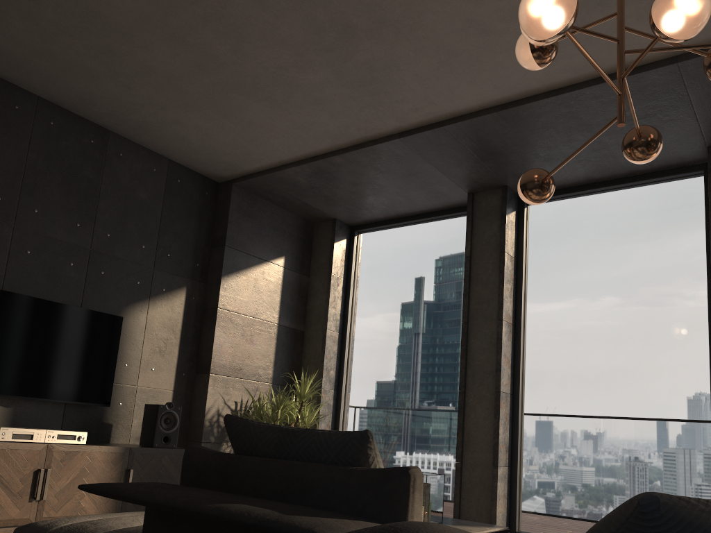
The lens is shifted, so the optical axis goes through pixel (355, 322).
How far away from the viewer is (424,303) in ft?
19.7

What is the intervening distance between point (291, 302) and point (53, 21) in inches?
131

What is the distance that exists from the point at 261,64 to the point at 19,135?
191 centimetres

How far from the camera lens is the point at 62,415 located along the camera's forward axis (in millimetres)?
4579

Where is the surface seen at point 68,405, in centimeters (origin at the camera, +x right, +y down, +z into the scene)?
(-216, 63, 462)

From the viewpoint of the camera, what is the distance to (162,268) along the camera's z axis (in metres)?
5.35

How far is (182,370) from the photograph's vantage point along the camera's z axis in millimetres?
5461

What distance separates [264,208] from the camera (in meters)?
6.12

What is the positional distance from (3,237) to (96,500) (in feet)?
6.40

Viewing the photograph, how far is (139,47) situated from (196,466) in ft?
10.5

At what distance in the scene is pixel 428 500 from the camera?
3.17 meters

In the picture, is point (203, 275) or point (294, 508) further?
point (203, 275)

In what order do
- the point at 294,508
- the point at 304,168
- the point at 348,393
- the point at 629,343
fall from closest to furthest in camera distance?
the point at 294,508 < the point at 629,343 < the point at 304,168 < the point at 348,393

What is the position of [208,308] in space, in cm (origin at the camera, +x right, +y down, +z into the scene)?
(-135, -13, 565)

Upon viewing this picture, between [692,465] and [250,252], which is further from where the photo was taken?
[250,252]

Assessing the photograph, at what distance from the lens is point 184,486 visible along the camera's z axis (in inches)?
64.8

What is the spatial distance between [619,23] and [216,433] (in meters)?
4.38

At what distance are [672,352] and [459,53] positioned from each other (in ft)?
8.87

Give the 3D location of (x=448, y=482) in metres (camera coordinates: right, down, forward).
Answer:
(0.83, 1.43, 5.48)

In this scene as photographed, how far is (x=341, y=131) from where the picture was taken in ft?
15.6

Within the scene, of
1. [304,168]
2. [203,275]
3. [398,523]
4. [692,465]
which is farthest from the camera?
[203,275]

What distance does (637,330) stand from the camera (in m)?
4.77

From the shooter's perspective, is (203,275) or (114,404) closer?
(114,404)
